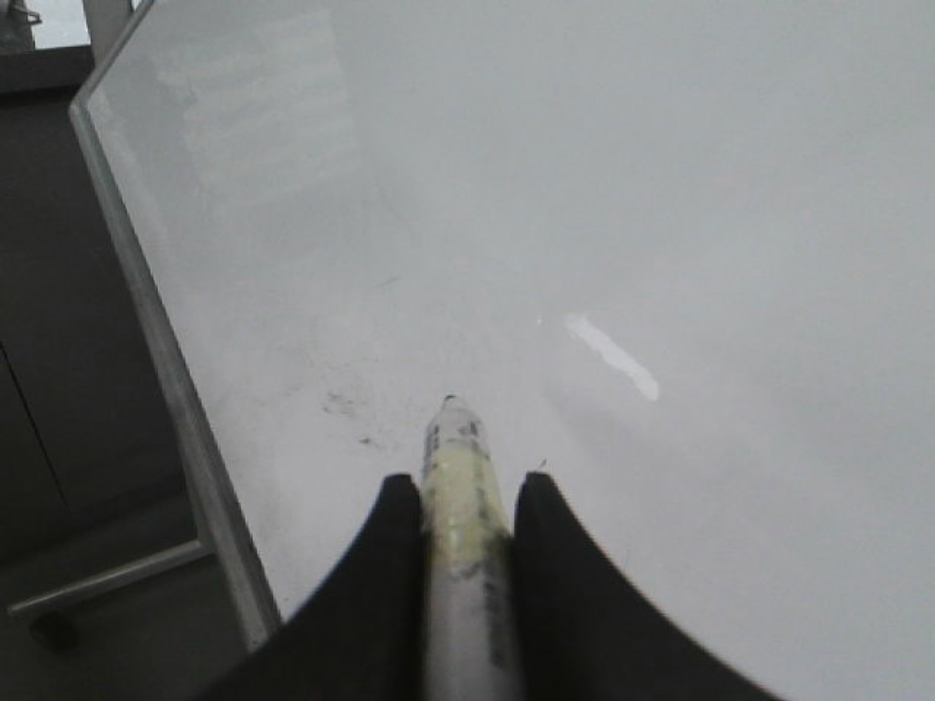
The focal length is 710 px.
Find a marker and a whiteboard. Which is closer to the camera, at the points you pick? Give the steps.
Marker: at (465, 541), depth ≈ 9.4 cm
Whiteboard: at (585, 219), depth ≈ 26.3 cm
Compare the depths: 9.4 < 26.3
Closer: marker
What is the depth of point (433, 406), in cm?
28.5
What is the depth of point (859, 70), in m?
0.211
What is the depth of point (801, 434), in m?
0.199
